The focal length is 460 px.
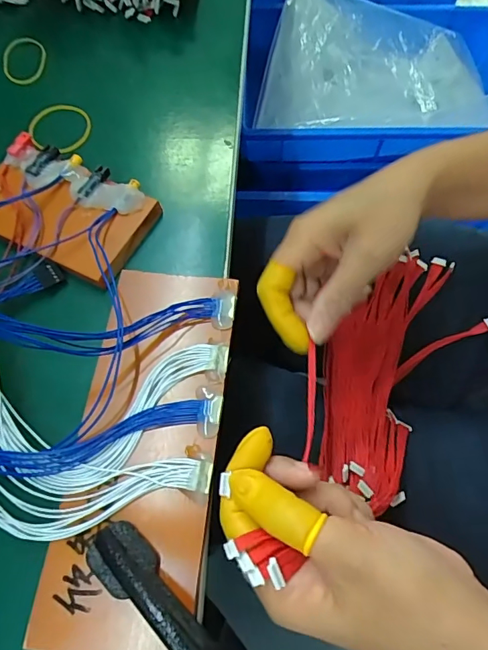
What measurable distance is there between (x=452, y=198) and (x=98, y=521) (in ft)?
1.01

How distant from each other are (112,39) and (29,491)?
382 millimetres

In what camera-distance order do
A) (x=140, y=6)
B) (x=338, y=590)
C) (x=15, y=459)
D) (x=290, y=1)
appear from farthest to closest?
(x=290, y=1) → (x=140, y=6) → (x=15, y=459) → (x=338, y=590)

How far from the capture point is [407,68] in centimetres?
75.8

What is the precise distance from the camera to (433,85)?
2.511 ft

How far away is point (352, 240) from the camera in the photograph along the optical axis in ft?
0.97

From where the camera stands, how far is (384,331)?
1.329 feet

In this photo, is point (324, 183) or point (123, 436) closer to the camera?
point (123, 436)

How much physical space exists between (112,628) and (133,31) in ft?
1.47

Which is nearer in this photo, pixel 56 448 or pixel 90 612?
pixel 90 612

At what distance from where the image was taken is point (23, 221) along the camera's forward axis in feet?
1.00

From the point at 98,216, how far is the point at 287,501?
217 mm

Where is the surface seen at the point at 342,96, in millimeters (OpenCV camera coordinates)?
(154, -357, 721)

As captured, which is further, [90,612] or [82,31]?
[82,31]

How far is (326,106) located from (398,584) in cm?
70.3

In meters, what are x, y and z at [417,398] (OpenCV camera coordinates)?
(0.164, 0.070, 0.438)

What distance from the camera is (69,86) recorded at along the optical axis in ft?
1.29

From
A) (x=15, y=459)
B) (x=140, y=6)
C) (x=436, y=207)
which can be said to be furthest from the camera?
(x=140, y=6)

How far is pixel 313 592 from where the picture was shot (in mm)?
204

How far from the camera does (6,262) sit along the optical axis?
0.28 meters

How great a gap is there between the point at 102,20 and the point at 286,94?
38.4 centimetres

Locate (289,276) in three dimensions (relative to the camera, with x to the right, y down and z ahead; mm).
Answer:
(30, -32, 305)

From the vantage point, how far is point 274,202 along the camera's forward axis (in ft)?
2.26
